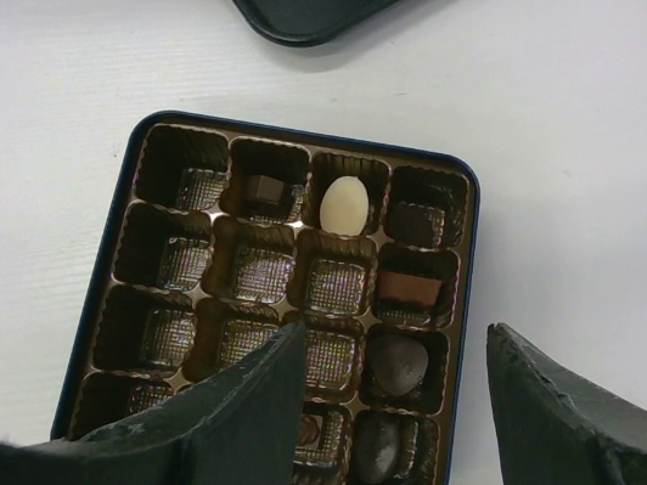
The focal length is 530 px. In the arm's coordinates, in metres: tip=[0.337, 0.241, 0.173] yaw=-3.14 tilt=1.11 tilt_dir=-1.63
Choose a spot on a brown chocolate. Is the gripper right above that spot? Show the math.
Brown chocolate: at (262, 192)
Going straight down, the gripper lands at: (367, 361)
Offset right in the picture ≈ -0.061 m
Offset up in the picture ≈ 0.092 m
Picture right, in the arm's axes = (cos(yaw), sin(yaw)) = (cos(-3.14), sin(-3.14)) = (-1.000, -0.002)
Picture up, in the arm's axes = (-sin(yaw), cos(yaw)) = (0.002, -1.000)
Move = offset right × picture right + offset up × picture up = -0.061 × (-1.000, -0.002) + 0.092 × (0.002, -1.000) = (0.061, -0.092) m
Goal = tip + move = (0.337, 0.241) + (0.061, -0.092) = (0.398, 0.149) m
Distance to move = √(0.061² + (-0.092)²) = 0.110 m
Lined up (within 0.02 m)? 0.110 ≥ 0.02, so no
